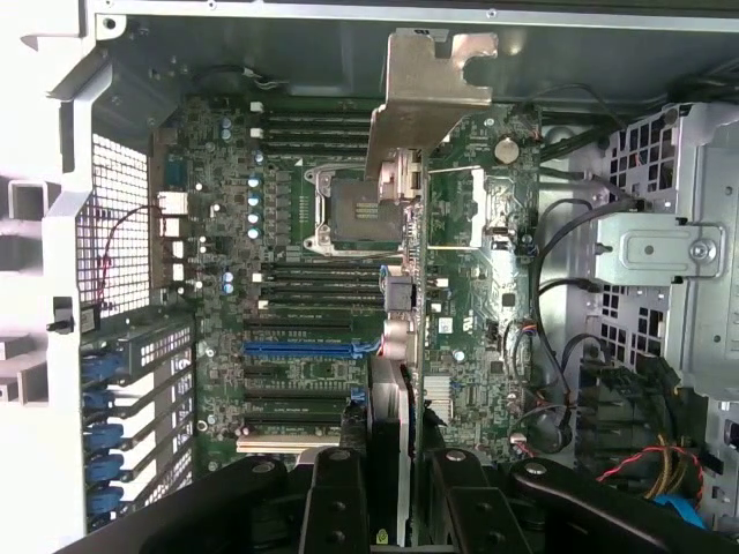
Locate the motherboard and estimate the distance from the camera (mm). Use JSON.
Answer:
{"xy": [290, 242], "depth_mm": 375}

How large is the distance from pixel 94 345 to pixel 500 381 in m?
0.303

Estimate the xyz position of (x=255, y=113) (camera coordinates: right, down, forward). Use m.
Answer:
(-0.088, -0.132, 0.353)

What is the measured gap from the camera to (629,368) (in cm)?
34.8

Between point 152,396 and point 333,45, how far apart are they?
0.833 ft

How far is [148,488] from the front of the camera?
0.987ft

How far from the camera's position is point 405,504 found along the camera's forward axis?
4.78 inches

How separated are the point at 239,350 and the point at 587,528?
33.2 cm

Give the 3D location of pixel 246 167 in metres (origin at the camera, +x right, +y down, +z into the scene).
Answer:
(-0.100, -0.094, 0.371)

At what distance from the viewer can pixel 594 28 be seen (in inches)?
8.89

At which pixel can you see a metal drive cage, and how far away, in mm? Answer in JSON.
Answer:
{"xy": [670, 255], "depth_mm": 301}

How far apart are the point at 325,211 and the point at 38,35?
0.680 ft

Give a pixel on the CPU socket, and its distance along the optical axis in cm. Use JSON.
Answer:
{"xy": [352, 212], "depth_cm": 37.3}

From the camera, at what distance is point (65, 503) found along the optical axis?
0.234 m

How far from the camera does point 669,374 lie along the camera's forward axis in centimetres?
30.0

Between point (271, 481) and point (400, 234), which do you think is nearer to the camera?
point (271, 481)

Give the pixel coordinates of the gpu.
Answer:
(398, 313)

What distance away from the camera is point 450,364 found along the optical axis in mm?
385

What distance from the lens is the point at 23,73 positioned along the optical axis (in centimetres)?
38.2

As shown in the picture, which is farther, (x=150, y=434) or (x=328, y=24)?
(x=150, y=434)

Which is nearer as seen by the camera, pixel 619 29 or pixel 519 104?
pixel 619 29
